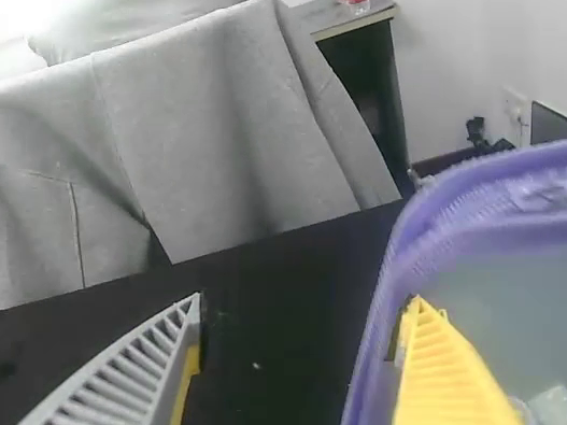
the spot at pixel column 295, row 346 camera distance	43.7cm
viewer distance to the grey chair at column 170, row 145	64.5cm
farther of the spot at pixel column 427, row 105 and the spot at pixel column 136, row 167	the spot at pixel column 427, row 105
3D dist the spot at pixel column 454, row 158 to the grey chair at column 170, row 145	145.2cm
